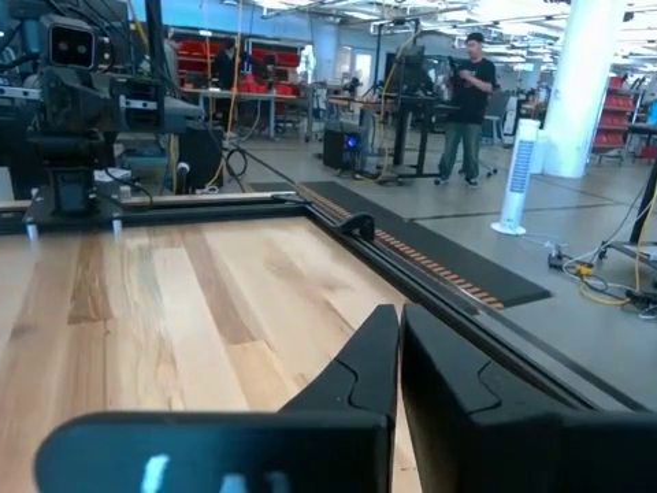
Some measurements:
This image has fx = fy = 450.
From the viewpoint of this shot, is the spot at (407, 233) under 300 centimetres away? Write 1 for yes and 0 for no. 0
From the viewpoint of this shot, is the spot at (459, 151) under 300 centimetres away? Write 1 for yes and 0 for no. 0
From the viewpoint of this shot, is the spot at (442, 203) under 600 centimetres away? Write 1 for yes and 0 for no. 1
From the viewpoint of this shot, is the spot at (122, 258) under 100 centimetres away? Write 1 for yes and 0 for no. 1
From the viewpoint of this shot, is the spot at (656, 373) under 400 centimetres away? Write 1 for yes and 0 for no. 1
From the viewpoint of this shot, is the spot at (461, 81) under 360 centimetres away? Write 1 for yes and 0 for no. 0
